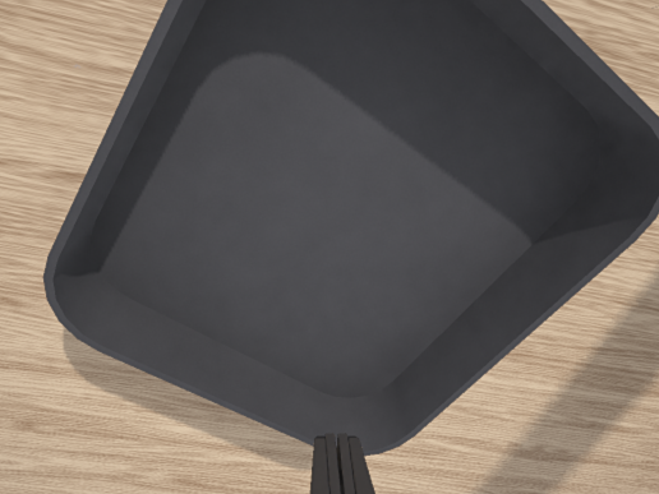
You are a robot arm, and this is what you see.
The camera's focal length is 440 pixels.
The offset in depth of pixel x=121, y=465 relative to pixel x=23, y=358 is 5 cm.
The distance between the lens and pixel x=148, y=116 is 21 cm.
Measured in 3D, the distance from pixel x=136, y=75 to the tray @ x=351, y=189 is 11 cm.
